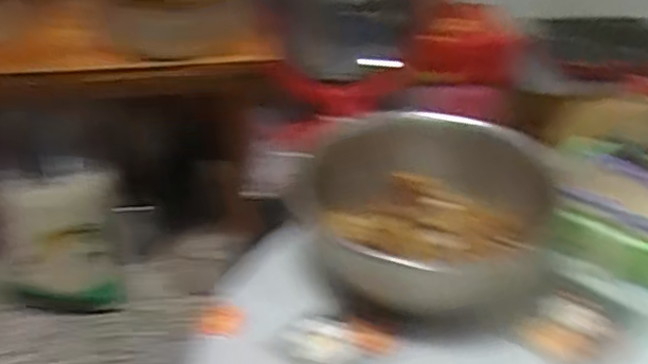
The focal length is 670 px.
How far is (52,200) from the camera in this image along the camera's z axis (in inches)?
52.74

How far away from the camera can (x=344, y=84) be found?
1508 mm

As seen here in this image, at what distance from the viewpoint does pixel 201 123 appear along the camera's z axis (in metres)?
1.391

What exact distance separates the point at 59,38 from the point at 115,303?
0.660m

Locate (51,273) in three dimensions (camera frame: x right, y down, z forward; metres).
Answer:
(-0.581, 0.195, 1.437)

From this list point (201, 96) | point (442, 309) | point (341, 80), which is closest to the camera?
point (442, 309)

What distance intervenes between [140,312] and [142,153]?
0.391 meters

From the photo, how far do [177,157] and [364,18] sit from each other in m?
0.521

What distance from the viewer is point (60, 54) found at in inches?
41.72

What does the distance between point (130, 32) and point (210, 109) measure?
27.3 centimetres

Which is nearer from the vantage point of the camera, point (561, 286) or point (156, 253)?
point (561, 286)

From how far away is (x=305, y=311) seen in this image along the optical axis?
823 millimetres

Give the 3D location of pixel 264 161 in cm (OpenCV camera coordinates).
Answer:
(-13.2, -4.5, 148.3)

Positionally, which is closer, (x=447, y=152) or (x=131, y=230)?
(x=447, y=152)

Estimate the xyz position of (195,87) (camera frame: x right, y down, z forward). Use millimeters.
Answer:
(-245, -180, 1281)

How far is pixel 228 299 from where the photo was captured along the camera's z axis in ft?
2.779

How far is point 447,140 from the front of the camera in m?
0.946

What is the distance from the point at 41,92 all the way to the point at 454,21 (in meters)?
1.065

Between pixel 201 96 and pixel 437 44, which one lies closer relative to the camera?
pixel 201 96

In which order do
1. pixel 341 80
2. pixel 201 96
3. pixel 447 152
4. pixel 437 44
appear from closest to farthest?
pixel 447 152 < pixel 201 96 < pixel 341 80 < pixel 437 44

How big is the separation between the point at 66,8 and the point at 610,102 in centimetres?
151.8

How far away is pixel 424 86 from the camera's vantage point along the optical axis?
1.743 meters

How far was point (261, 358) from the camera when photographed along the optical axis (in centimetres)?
75.8
